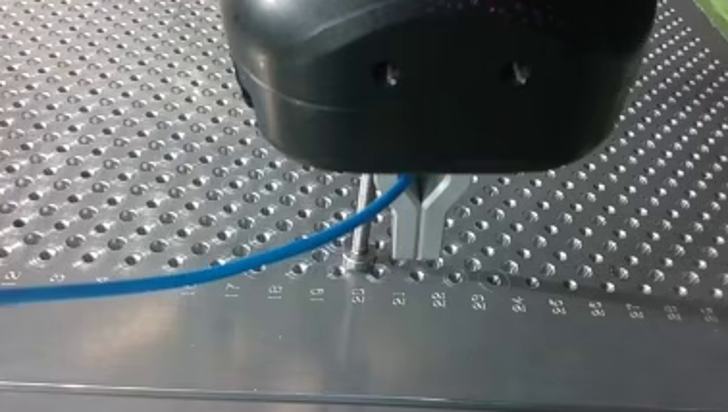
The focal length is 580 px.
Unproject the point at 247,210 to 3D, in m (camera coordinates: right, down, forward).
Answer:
(-0.063, 0.003, 0.319)

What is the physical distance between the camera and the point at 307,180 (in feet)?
1.121

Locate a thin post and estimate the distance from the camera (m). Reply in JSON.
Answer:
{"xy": [361, 243], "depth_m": 0.289}

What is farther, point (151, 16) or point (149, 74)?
point (151, 16)

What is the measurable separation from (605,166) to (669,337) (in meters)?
0.133

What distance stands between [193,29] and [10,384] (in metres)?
0.303

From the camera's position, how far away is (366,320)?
0.273m

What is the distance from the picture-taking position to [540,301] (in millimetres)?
291

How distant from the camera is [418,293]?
0.945 ft

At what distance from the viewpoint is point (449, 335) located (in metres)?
0.271

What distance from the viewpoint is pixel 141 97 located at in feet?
1.261

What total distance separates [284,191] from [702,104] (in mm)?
334

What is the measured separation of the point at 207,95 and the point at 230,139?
55mm

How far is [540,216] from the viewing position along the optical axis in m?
0.338

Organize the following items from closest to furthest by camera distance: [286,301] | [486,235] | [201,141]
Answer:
1. [286,301]
2. [486,235]
3. [201,141]

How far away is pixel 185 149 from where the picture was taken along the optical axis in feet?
1.161

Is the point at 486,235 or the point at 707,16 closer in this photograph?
the point at 486,235

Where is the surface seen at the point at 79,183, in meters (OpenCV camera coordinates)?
(-0.154, -0.012, 0.321)
